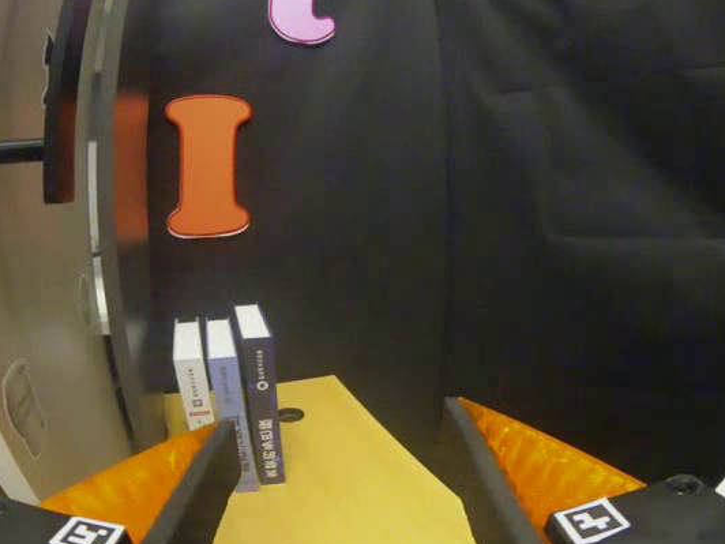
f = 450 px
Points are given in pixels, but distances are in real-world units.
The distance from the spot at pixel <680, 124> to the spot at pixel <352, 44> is 712 millimeters.
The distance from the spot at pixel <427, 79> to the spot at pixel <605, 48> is 444 millimeters.
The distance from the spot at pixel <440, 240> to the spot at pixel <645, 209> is 500 millimeters.
